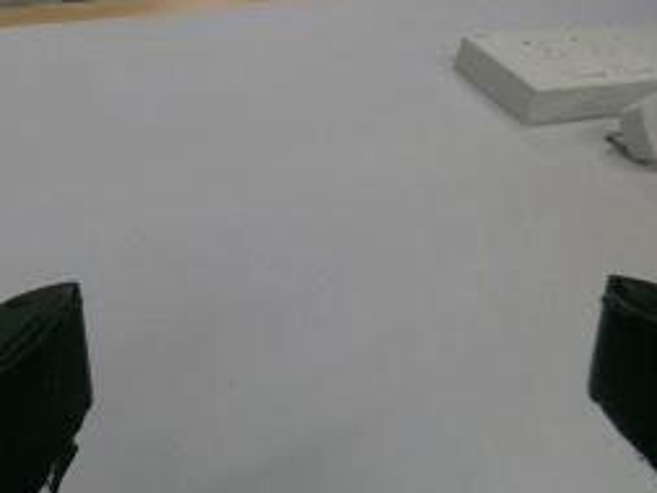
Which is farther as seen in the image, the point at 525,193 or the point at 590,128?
the point at 590,128

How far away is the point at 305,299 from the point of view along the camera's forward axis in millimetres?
230

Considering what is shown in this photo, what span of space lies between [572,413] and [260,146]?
0.199 meters

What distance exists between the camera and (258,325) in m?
0.216

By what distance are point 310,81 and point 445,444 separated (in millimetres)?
264

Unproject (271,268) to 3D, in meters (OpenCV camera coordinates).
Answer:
(-0.025, 0.010, 0.240)

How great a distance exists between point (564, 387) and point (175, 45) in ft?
1.081

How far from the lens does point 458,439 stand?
0.191 meters

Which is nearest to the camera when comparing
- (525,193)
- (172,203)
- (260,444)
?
(260,444)

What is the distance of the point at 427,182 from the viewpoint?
30.8cm

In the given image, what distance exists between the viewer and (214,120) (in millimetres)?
325

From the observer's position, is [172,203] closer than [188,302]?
No

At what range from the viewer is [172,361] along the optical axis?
197 millimetres

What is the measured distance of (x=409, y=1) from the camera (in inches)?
20.80

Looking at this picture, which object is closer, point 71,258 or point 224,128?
point 71,258

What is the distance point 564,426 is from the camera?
20.2 centimetres

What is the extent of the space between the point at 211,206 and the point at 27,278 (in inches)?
3.48

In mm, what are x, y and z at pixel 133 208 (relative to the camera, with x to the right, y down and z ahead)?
(-91, -18, 257)

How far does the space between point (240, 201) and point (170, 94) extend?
0.113 metres

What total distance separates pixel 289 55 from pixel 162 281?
23.7 cm

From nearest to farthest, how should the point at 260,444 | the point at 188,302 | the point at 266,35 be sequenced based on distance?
the point at 260,444 → the point at 188,302 → the point at 266,35

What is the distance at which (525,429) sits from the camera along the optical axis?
0.651 ft

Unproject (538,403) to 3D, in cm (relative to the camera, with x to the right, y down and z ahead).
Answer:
(7.5, 5.7, 20.8)
